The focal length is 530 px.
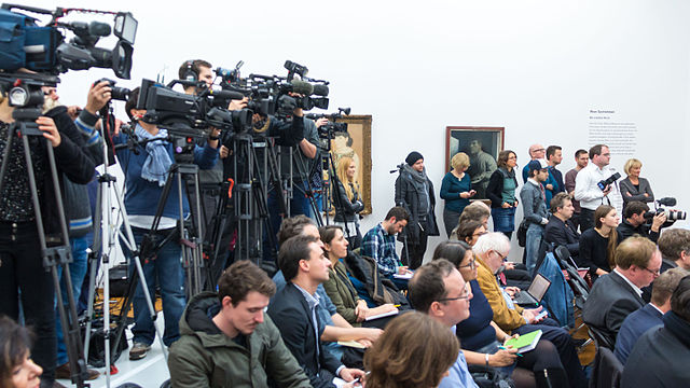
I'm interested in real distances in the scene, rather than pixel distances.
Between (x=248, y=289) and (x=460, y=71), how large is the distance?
244 inches

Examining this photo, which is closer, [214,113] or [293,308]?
[293,308]

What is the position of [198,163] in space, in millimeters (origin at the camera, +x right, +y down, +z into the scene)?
(-925, -195, 3379)

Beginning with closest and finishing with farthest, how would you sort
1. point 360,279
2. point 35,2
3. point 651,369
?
point 651,369 → point 360,279 → point 35,2

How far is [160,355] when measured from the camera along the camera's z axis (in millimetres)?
3412

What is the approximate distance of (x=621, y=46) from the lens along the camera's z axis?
26.7ft

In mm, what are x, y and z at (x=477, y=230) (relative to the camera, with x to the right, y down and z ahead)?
(981, 268, 3965)

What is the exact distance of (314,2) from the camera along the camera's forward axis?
6730 millimetres

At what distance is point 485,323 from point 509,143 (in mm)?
5185

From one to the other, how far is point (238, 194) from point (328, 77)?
4038 millimetres

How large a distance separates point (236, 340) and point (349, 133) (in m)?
5.10

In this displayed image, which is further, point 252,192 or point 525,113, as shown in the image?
point 525,113

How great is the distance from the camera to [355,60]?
6934 mm

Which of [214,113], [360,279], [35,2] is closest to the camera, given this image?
[214,113]

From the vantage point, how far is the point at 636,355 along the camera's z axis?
2215 millimetres

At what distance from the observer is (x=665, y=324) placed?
2195 mm

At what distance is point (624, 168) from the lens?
7.33 m

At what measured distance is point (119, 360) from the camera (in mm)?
3301

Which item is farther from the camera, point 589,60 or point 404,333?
point 589,60

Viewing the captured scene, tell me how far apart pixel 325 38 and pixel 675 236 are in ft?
15.1

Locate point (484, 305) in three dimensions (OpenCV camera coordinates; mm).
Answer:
(785, 627, 3000)

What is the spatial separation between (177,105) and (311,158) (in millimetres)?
2025

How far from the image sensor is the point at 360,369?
273 cm
